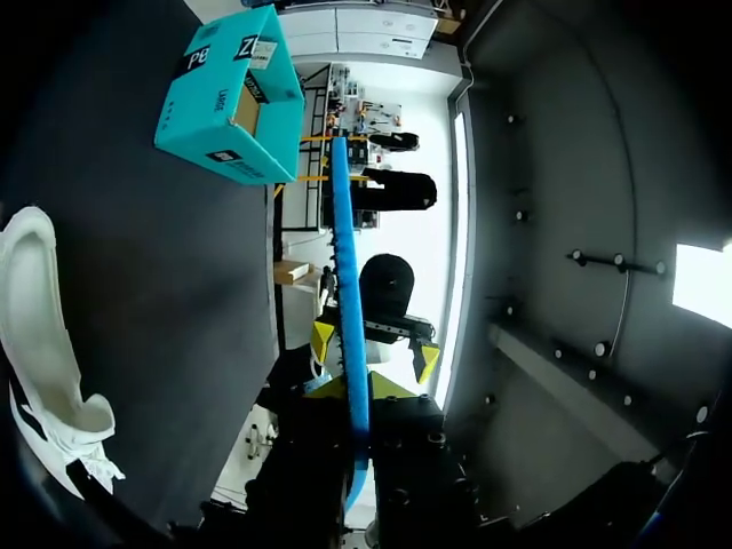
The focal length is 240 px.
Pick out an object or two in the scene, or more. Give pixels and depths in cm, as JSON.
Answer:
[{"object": "teal shoebox", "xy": [230, 97], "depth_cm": 21.4}, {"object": "insole", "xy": [348, 276], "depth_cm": 7.5}]

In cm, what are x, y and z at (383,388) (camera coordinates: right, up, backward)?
(0.8, -4.4, -9.1)

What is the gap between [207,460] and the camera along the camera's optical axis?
33.2cm

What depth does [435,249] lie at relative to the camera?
324.6cm

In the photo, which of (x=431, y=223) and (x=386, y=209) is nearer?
(x=386, y=209)

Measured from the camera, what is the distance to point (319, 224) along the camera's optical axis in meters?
2.58

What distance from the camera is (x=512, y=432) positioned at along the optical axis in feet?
8.01

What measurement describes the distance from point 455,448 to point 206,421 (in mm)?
4806

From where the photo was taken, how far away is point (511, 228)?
2.82 m

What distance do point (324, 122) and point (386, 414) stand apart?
3.02 m

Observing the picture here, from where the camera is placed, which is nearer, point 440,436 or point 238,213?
point 440,436

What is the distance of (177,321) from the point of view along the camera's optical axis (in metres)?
0.34

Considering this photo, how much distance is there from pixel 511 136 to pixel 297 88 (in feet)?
11.07

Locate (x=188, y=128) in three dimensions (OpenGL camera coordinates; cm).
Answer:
(-24.6, 21.3, -21.9)

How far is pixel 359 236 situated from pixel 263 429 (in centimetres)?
279.9

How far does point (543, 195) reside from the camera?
7.140 feet

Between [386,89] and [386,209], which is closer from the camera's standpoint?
[386,209]

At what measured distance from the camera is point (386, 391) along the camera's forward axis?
8.9 cm
